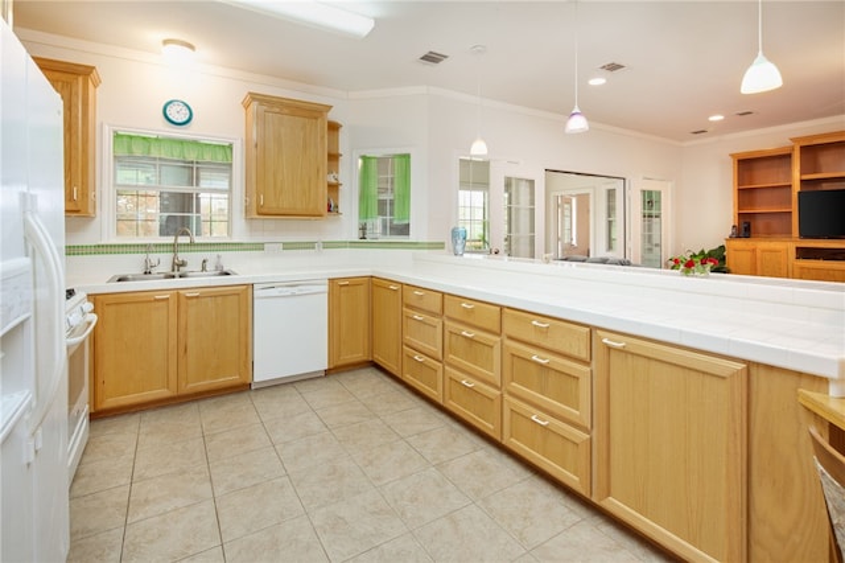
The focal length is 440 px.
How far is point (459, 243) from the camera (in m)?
4.004
